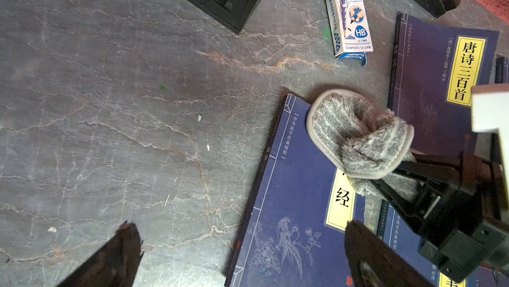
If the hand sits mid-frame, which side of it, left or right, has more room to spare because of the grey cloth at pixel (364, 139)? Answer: left
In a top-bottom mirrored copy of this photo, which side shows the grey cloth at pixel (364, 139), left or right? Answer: right
